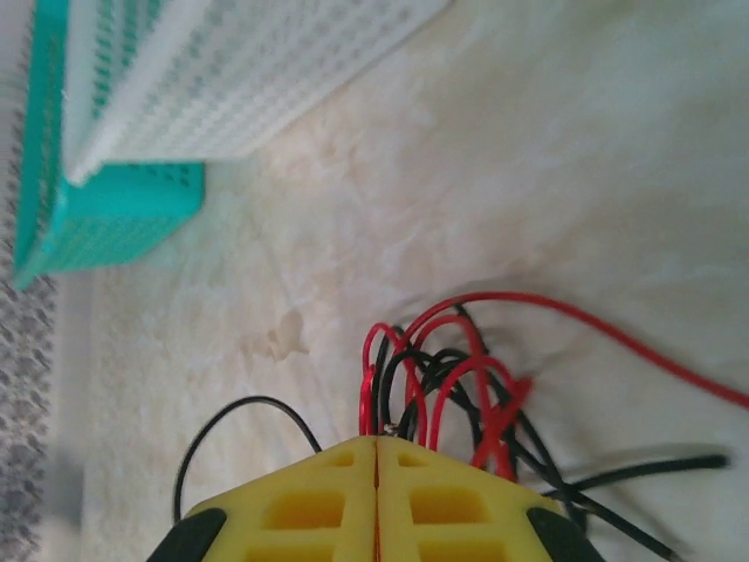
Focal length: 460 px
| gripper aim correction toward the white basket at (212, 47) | left by 6.1 centimetres, up by 7.8 centimetres |
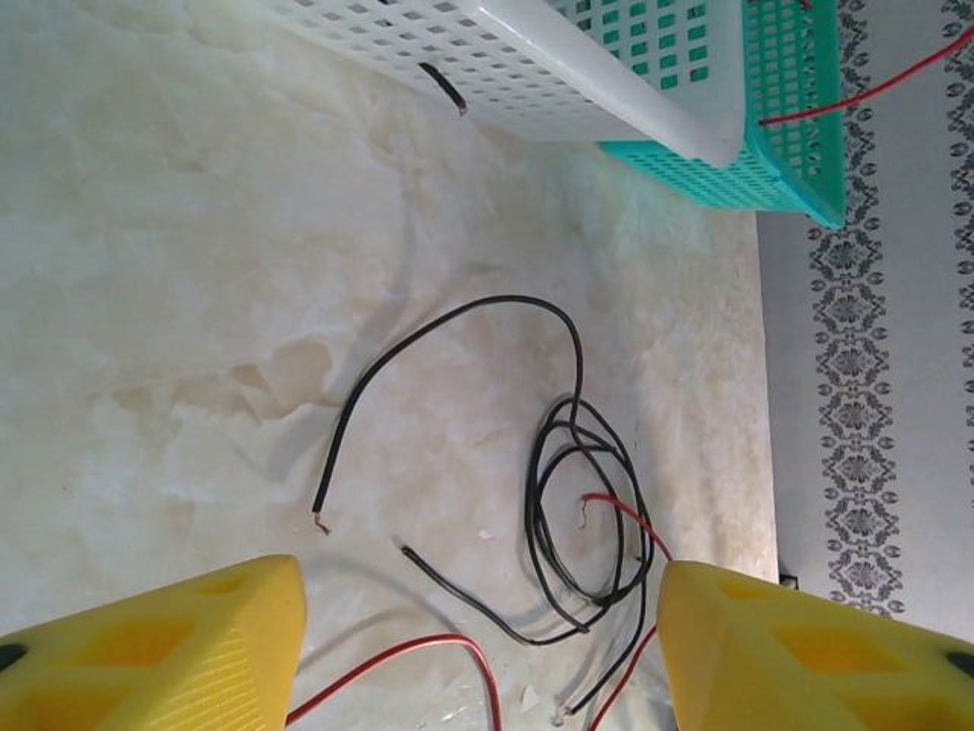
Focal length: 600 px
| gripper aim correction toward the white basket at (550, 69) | right by 1.9 centimetres, up by 7.5 centimetres |
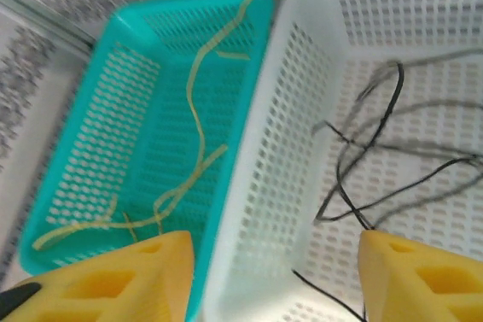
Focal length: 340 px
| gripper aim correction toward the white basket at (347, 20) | right by 8.2 centimetres, up by 1.1 centimetres |
